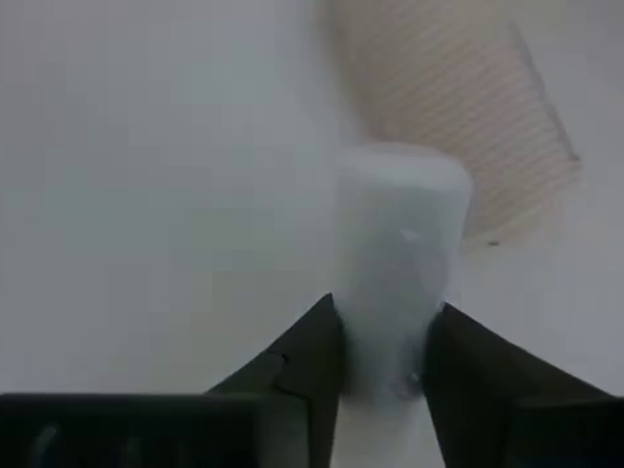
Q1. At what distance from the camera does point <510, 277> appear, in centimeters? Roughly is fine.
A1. approximately 16 cm

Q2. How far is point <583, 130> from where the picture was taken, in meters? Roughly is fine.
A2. approximately 0.16 m

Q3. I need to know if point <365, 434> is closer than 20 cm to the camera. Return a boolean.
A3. true

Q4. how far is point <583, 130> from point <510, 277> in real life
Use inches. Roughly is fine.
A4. approximately 3 in

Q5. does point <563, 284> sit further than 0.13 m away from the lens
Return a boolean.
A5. true

